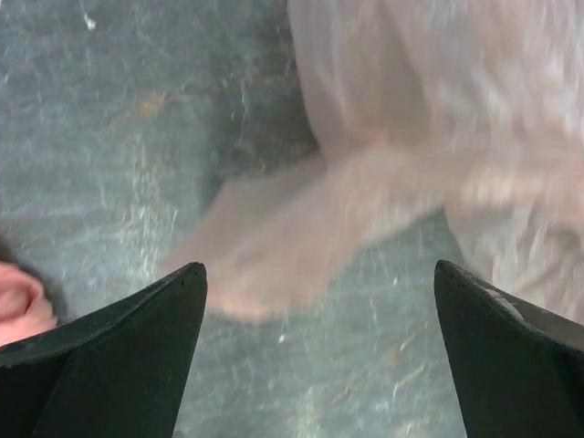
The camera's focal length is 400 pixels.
Pick the nearer of the spot at [60, 329] and the spot at [201, 122]. spot at [60, 329]
dist the spot at [60, 329] to the spot at [30, 242]? Use centimeters. Digits only. 22.0
In three-dimensional space, how far apart are the spot at [148, 206] and the spot at [97, 317]? Use centimeters. Digits only. 19.4
